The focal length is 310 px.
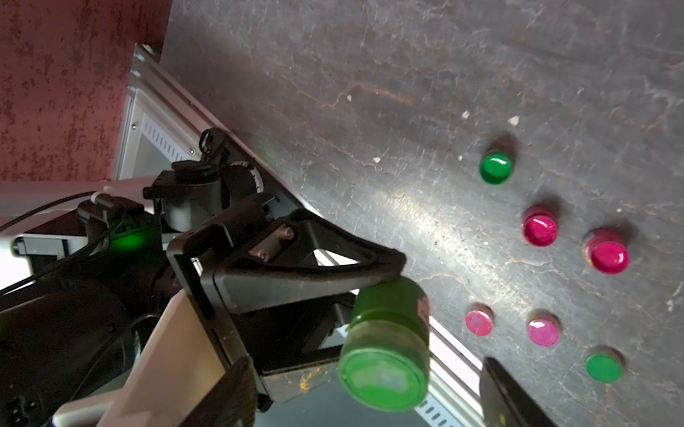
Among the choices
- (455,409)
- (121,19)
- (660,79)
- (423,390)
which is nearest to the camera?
(423,390)

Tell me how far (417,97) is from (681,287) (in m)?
0.307

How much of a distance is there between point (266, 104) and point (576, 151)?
386mm

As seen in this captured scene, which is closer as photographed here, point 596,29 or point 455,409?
point 596,29

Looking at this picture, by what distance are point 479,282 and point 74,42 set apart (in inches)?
26.02

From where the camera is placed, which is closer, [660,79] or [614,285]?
[660,79]

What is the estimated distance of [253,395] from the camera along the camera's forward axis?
10.1 cm

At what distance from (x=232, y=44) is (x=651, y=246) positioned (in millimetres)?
550

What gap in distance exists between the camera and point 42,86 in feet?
1.651

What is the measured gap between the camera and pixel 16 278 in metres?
0.256

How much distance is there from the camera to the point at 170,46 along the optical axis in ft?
1.701

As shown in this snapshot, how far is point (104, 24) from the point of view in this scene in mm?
506

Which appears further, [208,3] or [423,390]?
[208,3]

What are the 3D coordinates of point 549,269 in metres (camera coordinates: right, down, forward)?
(0.224, 0.056, 0.316)

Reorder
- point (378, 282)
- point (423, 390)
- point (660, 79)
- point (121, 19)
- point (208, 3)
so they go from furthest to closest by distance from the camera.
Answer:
point (121, 19), point (208, 3), point (660, 79), point (378, 282), point (423, 390)

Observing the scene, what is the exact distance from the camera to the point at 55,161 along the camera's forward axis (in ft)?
1.939

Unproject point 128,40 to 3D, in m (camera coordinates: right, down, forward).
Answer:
(-0.355, -0.272, 0.545)

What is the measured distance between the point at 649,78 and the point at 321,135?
1.117 ft

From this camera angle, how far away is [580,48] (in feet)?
0.847

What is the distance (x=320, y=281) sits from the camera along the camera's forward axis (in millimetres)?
136

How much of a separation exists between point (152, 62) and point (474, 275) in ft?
1.968

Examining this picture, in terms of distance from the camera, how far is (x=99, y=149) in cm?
63.8

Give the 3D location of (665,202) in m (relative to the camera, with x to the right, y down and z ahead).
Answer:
(0.293, -0.009, 0.254)
